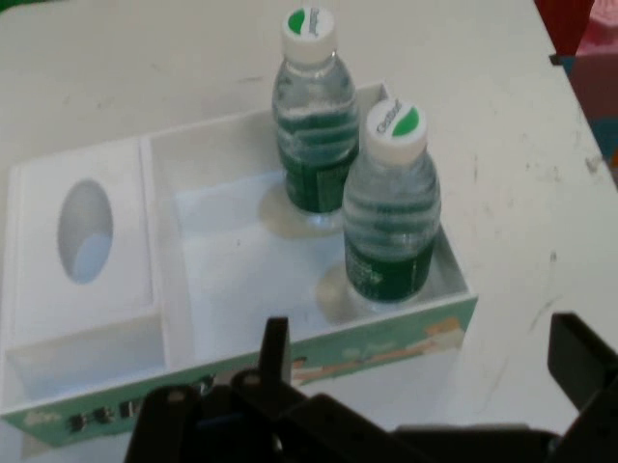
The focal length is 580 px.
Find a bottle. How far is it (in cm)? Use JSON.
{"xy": [391, 195], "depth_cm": 32.1}
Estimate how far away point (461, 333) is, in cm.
40.8
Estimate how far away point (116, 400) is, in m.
0.369
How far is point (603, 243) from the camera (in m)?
0.462
